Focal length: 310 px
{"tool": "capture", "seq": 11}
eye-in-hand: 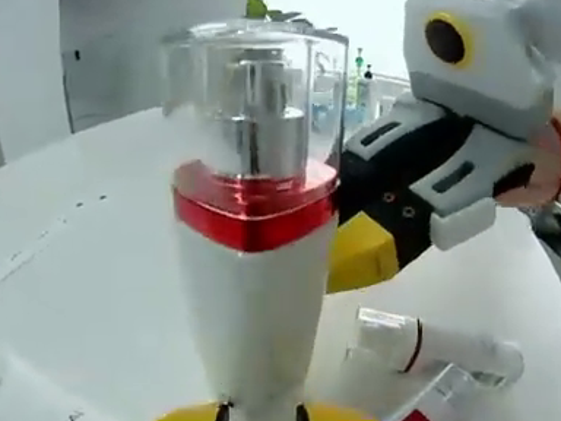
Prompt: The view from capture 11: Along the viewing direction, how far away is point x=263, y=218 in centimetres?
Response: 7.0 centimetres.

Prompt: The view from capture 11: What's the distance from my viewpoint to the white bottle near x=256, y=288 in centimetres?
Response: 7.8 centimetres.

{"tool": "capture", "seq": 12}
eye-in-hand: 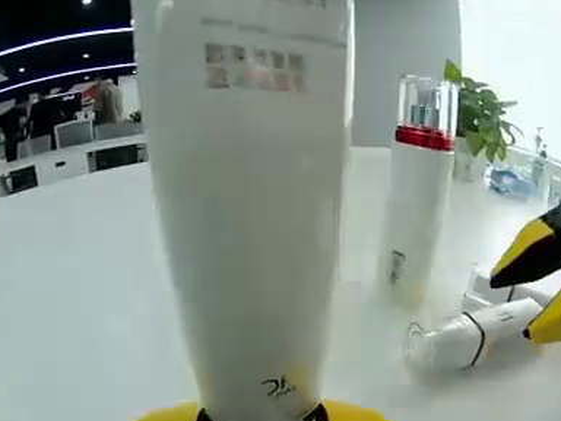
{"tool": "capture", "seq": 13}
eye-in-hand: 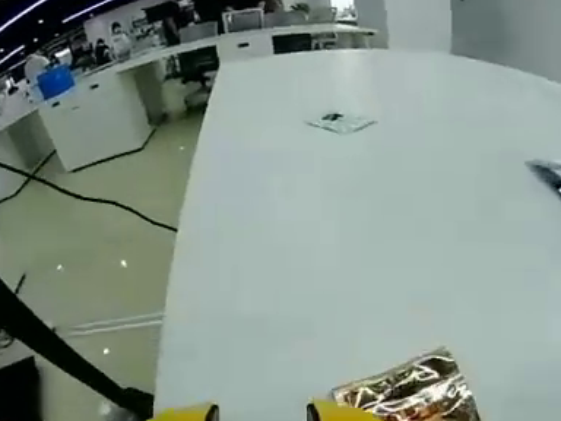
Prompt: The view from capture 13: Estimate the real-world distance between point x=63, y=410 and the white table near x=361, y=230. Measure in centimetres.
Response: 119.6 centimetres.

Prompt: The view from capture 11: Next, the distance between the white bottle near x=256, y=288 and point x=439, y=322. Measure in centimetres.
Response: 19.0 centimetres.

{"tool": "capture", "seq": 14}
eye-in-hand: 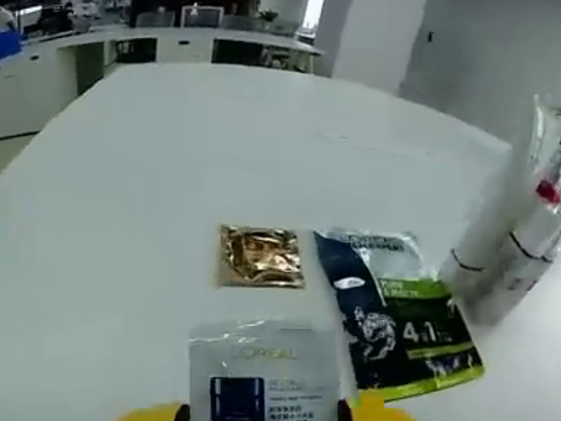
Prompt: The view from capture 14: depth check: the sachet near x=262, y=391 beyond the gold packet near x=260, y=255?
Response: No.

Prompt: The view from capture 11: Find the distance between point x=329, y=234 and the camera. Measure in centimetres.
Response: 8.8 centimetres.

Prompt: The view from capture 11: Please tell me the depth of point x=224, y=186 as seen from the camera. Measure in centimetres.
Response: 7.2 centimetres.

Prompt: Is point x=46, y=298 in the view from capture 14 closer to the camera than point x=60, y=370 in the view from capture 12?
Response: No.

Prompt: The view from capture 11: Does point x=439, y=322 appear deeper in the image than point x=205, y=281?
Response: Yes.

